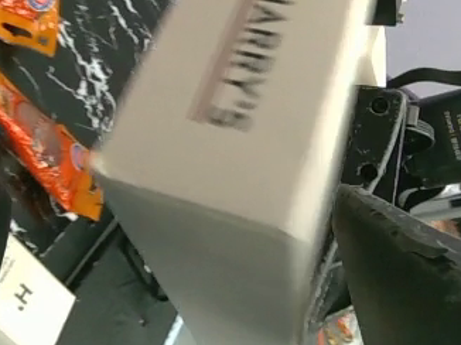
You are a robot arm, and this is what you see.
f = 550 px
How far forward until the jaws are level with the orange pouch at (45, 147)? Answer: 7.7 inches
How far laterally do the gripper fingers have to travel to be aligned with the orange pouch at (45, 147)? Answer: 4.3 inches to the left
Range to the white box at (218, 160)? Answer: 3.1 inches
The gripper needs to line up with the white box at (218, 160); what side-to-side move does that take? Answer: 0.3 inches to the right
